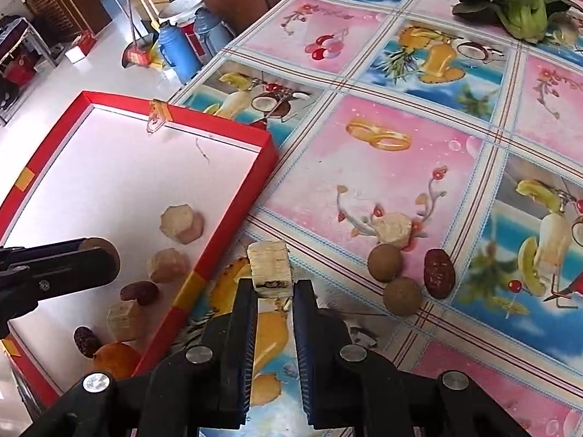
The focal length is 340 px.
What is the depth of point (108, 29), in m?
2.82
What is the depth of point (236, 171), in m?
0.26
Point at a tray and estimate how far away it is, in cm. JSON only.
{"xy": [232, 209], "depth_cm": 22.0}
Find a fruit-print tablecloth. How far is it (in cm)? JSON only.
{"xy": [508, 132], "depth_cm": 21.3}
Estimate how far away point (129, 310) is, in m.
0.20
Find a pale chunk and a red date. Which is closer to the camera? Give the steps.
Pale chunk: pixel (270, 267), depth ≈ 11.6 cm
Red date: pixel (437, 273), depth ≈ 17.0 cm
Depths: 11.6 < 17.0
Closer: pale chunk
